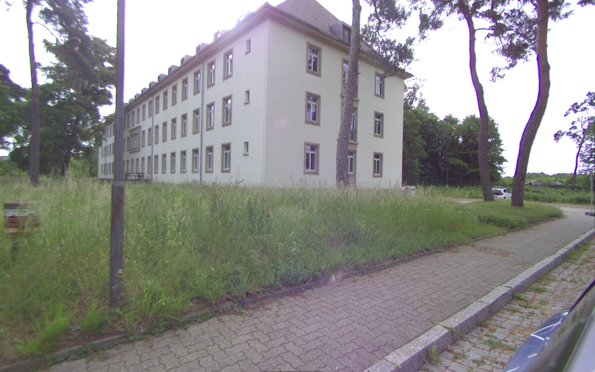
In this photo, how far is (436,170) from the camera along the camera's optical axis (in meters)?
68.1

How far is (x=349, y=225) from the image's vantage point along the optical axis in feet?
20.2

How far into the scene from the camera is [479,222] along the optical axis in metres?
9.67

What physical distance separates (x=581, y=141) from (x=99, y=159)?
95.5 m

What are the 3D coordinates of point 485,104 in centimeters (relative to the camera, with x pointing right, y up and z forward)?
(1331, 518, 2131)

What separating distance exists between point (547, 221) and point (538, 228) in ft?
10.7

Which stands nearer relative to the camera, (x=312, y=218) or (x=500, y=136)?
(x=312, y=218)

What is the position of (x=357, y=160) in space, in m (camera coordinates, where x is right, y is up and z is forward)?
(5.42, 1.79, 25.89)

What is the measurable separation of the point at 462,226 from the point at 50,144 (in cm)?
4642

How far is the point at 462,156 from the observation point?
70.2m

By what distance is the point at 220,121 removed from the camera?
24.4 meters

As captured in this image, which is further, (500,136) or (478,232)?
(500,136)

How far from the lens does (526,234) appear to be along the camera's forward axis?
30.2 ft

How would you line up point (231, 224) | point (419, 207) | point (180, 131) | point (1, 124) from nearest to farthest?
point (231, 224)
point (419, 207)
point (180, 131)
point (1, 124)

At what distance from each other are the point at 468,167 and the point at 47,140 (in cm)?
7173

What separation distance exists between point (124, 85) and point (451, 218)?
8306 millimetres

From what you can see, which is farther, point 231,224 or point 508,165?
point 508,165

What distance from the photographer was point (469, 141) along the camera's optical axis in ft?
213

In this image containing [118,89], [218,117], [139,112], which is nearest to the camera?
[118,89]

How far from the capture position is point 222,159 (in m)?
24.2

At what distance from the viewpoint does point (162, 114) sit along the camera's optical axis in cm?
3552

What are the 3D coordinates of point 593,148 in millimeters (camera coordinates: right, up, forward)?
(53043, 5765, 54340)

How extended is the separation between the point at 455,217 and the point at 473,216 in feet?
8.34
